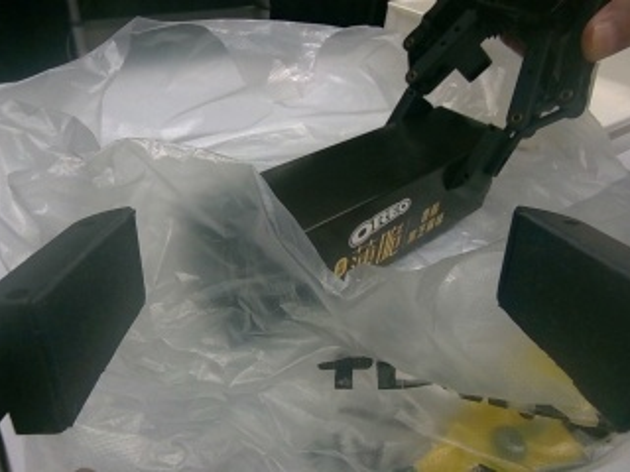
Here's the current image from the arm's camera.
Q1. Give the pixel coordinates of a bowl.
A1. Bowl not visible.

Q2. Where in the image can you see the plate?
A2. Not visible.

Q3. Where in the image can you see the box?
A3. (x=386, y=201)

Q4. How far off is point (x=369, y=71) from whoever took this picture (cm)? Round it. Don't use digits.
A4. Thirty centimetres.

